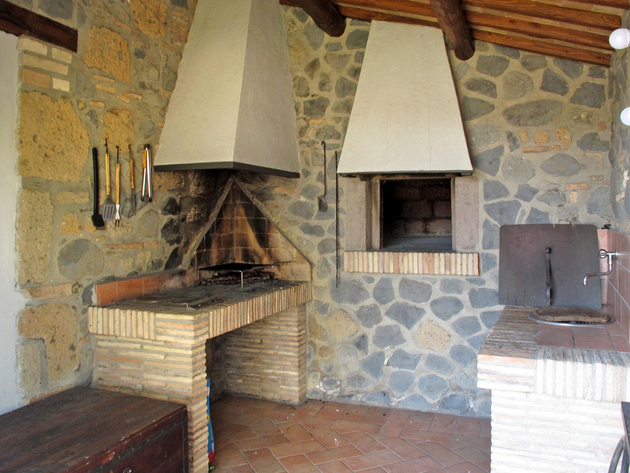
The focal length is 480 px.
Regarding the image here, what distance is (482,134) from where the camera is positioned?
347cm

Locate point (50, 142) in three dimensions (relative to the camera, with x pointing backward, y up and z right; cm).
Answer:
(-271, 53, -150)

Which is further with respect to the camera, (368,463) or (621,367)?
(368,463)

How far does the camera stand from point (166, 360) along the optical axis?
278 centimetres

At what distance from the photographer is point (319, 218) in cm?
402

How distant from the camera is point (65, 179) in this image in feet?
9.15

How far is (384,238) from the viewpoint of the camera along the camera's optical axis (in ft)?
16.0

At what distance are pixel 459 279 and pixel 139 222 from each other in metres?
2.38

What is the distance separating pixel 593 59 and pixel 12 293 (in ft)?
12.0

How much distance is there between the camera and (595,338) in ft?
7.59

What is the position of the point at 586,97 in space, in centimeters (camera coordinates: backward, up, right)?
(-319, 93, 181)

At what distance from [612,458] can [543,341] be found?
0.57 metres

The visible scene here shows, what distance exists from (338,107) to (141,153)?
158 centimetres

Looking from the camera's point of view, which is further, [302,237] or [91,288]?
[302,237]

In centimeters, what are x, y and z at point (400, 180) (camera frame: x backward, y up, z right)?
(-469, 55, 84)

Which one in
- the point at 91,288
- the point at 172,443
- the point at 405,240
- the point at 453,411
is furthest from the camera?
the point at 405,240

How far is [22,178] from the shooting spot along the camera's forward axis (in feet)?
8.42

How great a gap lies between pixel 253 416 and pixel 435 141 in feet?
8.19

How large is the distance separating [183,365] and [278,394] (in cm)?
153

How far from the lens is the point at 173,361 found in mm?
2756

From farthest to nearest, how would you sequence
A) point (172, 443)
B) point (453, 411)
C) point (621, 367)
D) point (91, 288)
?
point (453, 411)
point (91, 288)
point (172, 443)
point (621, 367)

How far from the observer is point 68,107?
282cm

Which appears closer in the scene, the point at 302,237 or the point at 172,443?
the point at 172,443
